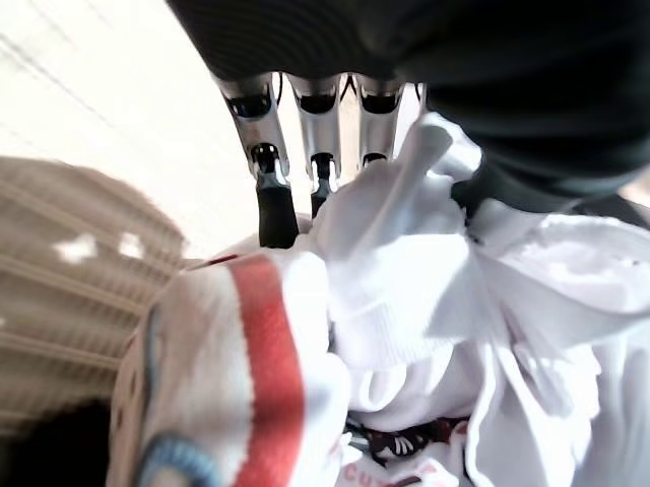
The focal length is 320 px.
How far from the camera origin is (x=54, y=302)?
141 mm

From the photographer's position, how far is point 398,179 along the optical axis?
3.45 inches

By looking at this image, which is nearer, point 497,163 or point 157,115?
point 497,163

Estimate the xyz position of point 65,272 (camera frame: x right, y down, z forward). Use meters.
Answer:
(-0.123, 0.005, 0.146)

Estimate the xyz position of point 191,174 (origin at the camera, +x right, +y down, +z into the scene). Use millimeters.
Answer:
(-94, -58, 212)

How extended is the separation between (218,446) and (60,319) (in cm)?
13.0

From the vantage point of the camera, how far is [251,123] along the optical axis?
0.11m

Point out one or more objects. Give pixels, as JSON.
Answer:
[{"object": "white cloth", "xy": [405, 305]}]

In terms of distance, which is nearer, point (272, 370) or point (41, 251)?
point (272, 370)

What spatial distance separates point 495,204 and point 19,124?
0.19 m

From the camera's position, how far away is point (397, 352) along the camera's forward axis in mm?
77

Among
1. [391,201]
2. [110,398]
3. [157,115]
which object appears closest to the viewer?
[391,201]

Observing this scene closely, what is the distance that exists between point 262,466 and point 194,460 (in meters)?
0.01

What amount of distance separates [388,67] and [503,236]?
53mm

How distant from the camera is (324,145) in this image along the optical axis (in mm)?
131

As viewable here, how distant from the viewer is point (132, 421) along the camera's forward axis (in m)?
0.07

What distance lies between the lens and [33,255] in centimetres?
13.6

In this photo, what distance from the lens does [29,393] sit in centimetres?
13.1
